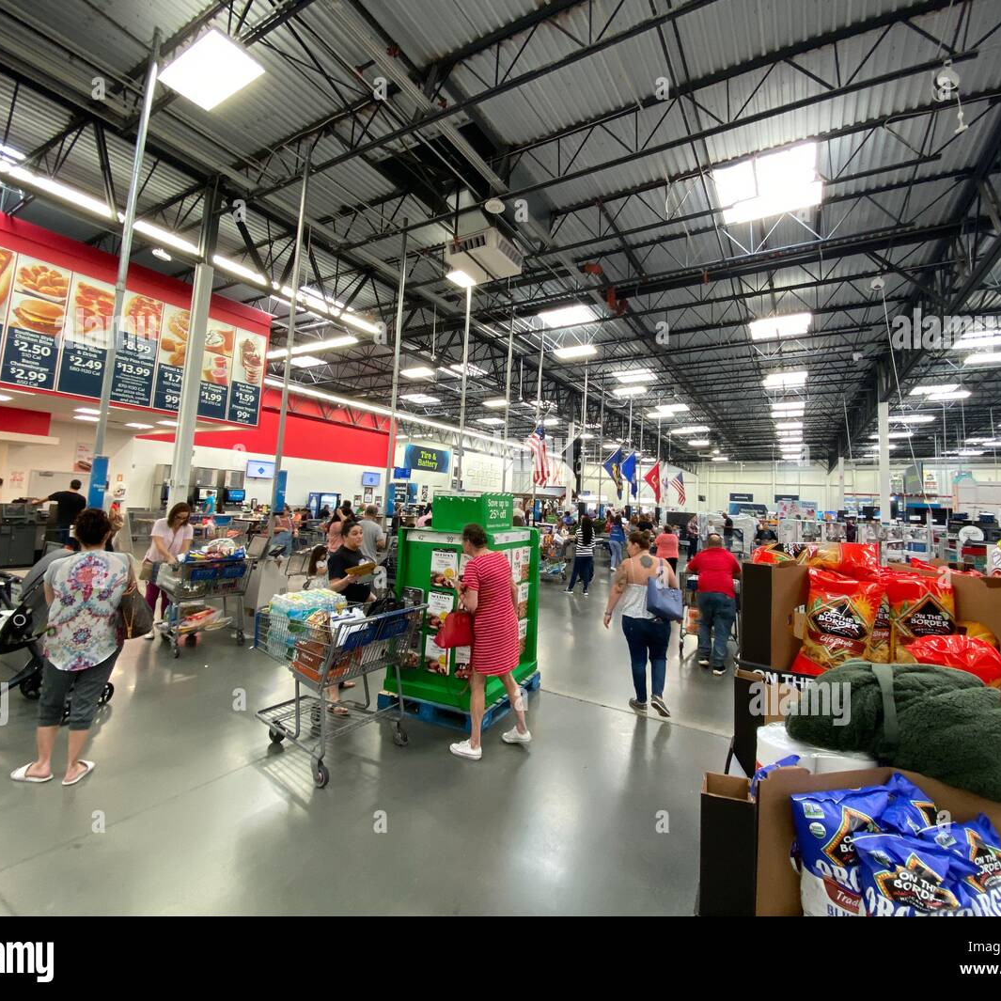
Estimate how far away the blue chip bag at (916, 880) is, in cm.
114.4
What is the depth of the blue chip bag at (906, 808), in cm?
129.1
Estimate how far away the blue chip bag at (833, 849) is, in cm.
124.5
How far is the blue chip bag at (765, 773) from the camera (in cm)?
151.3
